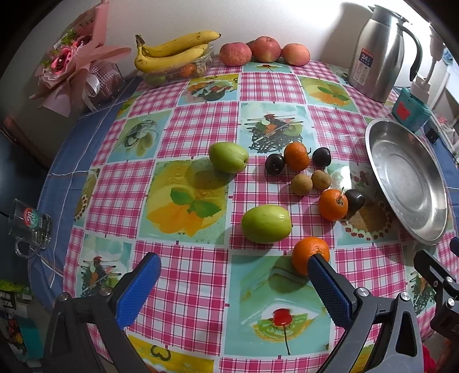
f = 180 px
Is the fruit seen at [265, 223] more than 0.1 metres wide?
nope
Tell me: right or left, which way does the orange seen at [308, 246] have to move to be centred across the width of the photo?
left
